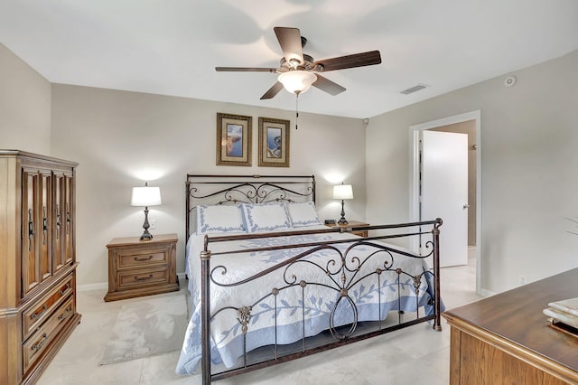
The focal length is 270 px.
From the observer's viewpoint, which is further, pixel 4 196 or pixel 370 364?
pixel 370 364

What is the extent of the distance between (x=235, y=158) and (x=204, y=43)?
1920 mm

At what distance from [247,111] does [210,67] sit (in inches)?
52.7

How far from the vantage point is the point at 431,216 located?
4117mm

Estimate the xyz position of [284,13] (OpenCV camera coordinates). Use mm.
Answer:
(-36, -1289, 1949)

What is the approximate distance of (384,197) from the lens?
473cm

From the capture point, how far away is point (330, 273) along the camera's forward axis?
1.98 metres

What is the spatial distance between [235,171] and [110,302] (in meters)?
2.24

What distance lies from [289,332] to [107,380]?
4.12 feet

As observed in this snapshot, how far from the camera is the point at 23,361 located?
1.71 meters

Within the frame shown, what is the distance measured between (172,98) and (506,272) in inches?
183

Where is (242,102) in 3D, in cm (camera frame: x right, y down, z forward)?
(-69, -134, 403)

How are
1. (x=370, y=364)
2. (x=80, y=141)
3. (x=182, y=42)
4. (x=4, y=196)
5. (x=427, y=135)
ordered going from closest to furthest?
(x=4, y=196), (x=370, y=364), (x=182, y=42), (x=80, y=141), (x=427, y=135)

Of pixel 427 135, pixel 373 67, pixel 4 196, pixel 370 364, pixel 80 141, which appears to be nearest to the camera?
pixel 4 196

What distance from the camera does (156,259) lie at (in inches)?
129

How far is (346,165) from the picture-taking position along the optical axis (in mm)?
4953

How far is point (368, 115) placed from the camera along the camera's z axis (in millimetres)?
4855

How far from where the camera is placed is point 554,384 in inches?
28.4

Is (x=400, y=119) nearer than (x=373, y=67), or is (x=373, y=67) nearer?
(x=373, y=67)

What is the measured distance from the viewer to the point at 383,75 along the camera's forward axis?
306 cm

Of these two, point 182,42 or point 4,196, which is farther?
point 182,42

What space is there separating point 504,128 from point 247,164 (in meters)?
3.29

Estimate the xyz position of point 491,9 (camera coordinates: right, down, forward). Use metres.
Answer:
(1.44, -1.30, 1.92)
